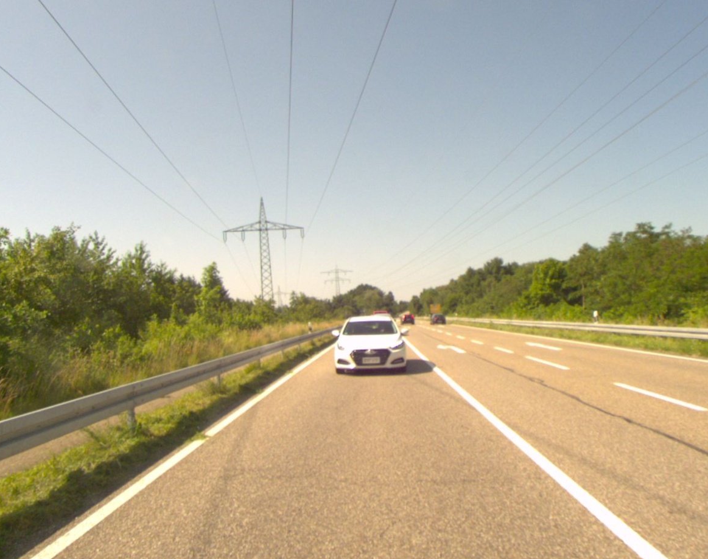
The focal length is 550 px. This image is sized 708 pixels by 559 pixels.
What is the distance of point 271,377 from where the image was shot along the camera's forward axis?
1407 cm

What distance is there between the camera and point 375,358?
13889mm

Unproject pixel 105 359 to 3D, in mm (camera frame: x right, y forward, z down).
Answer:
(-6435, 14398, 2113)

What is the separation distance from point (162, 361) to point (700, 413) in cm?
1492

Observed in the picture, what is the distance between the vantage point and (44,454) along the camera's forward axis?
4.94 meters

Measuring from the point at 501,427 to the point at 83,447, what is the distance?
212 inches

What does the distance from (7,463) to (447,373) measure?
11.0 metres

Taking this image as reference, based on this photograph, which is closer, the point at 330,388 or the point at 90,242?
the point at 330,388

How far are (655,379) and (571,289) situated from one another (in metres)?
43.0

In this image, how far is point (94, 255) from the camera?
3469 centimetres

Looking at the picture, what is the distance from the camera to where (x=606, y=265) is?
48207 millimetres

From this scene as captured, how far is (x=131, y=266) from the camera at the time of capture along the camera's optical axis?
39.8m

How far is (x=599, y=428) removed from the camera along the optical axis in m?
7.29

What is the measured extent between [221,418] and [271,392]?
117 inches

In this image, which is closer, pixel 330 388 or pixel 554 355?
pixel 330 388

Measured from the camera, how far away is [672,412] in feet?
26.6

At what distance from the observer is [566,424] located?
7635mm

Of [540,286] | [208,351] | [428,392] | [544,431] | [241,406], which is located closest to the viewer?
[544,431]

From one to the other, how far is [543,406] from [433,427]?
246cm

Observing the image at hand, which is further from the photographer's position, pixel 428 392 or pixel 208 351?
pixel 208 351

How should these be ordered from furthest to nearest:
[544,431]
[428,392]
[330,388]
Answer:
[330,388] → [428,392] → [544,431]

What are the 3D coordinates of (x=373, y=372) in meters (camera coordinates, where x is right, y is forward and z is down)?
(0.56, 15.06, 2.60)

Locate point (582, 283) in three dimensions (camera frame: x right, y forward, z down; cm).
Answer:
(2163, 5206, 50)
